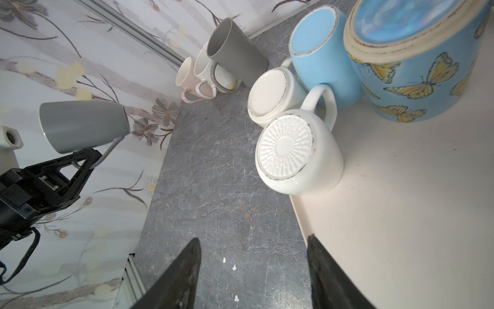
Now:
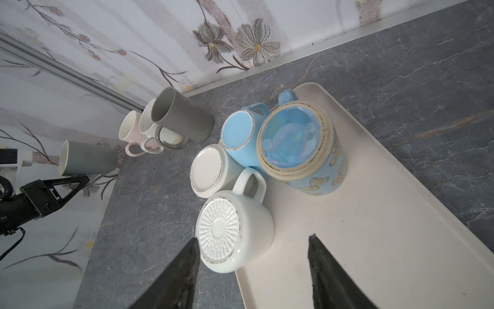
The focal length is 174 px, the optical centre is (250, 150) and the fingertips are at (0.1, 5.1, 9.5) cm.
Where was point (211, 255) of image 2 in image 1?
[275, 173]
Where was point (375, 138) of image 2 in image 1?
out of view
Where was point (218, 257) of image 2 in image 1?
[283, 174]
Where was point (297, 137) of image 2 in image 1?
out of view
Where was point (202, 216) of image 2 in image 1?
[263, 137]
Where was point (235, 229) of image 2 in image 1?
[305, 143]
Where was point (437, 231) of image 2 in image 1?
out of view
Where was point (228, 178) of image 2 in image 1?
[292, 100]
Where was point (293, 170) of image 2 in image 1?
[414, 38]
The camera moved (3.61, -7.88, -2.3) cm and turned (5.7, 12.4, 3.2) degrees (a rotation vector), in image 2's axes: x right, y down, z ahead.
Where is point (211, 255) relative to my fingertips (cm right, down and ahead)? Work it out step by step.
Match in image 1: (275, 173)
Lens distortion: small, but non-square pixels can throw off triangulation
Depth ≈ 21.6 cm
Right of the camera ≈ -4.9 cm
Down from the camera ≈ 12.3 cm
Offset = (right, down, depth) - fingertips = (-4.9, 12.3, 21.6) - (0.1, 5.1, 9.5) = (-5.0, 7.2, 12.1) cm
Between the fingers? no
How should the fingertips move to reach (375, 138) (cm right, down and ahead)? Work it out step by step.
Match in image 1: out of view, so can't triangulate
Depth ≈ 22.5 cm
Right of the camera ≈ 16.1 cm
Down from the camera ≈ -1.3 cm
Offset = (right, down, depth) - fingertips = (16.1, -1.3, 22.5) - (0.1, 5.1, 9.5) = (16.0, -6.4, 13.0) cm
Between the fingers? no
